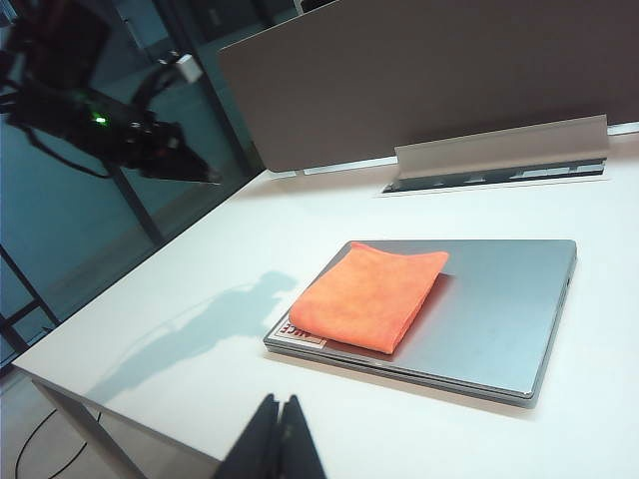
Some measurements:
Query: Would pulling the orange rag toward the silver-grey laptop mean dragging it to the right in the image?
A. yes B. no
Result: A. yes
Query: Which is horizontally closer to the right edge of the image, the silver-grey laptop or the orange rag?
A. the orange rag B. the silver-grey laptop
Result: B. the silver-grey laptop
